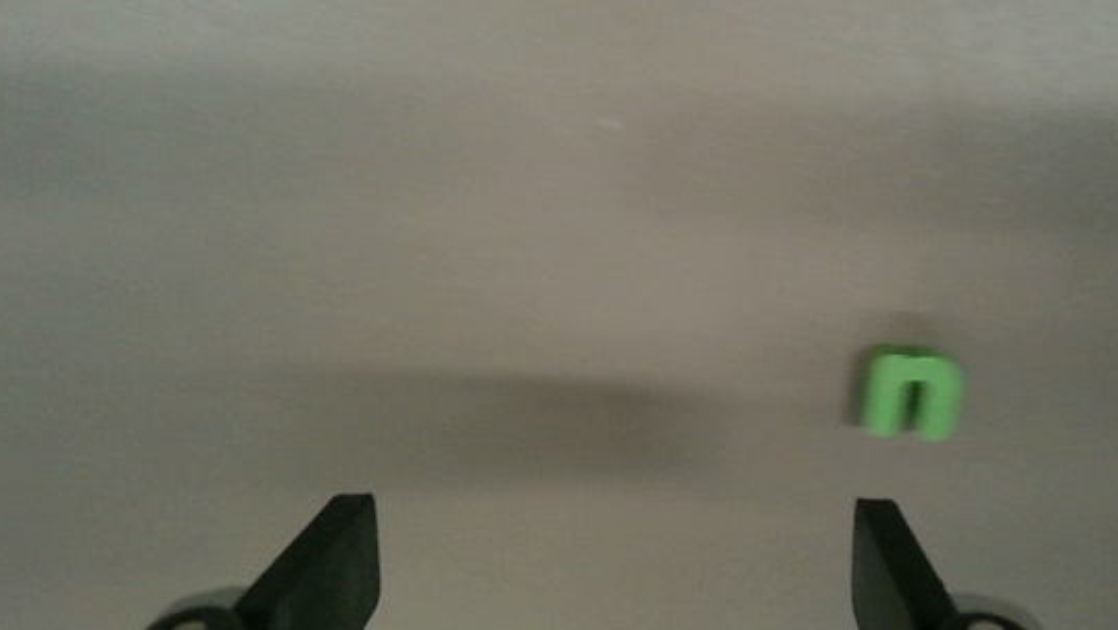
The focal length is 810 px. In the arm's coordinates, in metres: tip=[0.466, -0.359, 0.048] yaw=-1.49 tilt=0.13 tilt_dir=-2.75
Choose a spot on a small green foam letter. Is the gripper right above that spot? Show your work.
Small green foam letter: at (912, 384)
Spot straight below the gripper: (619, 424)
Offset right in the image ≈ 0.080 m
Offset up in the image ≈ 0.010 m
Image right, in the arm's axes = (cos(yaw), sin(yaw)) = (cos(-1.49), sin(-1.49)) = (0.081, -0.997)
Image up, in the arm's axes = (-sin(yaw), cos(yaw)) = (0.997, 0.081)
Move = offset right × image right + offset up × image up = 0.080 × (0.081, -0.997) + 0.010 × (0.997, 0.081) = (0.016, -0.079) m
Goal = tip + move = (0.466, -0.359) + (0.016, -0.079) = (0.482, -0.438) m
Length of the move = √(0.016² + (-0.079)²) = 0.081 m
Lined up (within 0.02 m)? 0.081 ≥ 0.02, so no
